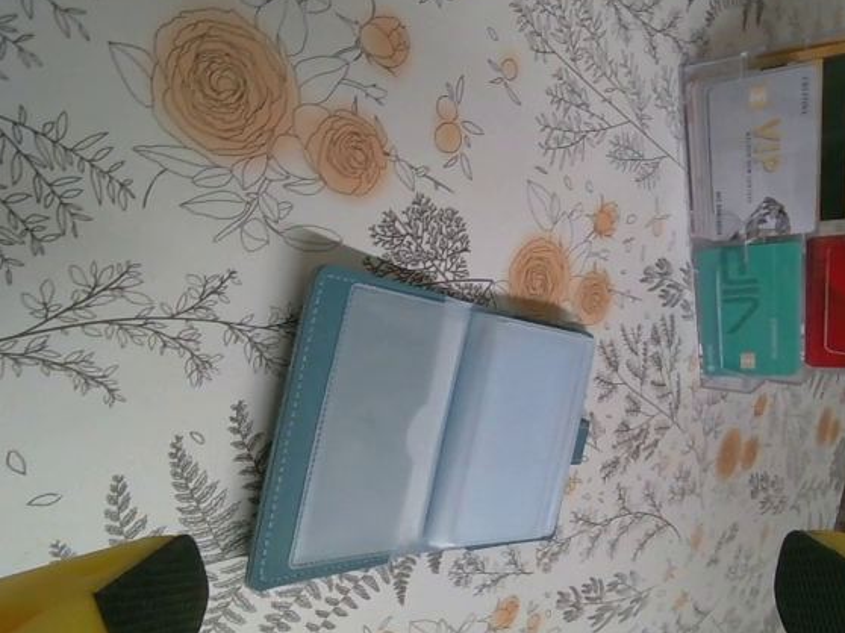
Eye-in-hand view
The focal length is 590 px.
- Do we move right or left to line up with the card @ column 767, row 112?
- Right
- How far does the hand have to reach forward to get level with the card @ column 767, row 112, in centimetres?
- 26.2cm
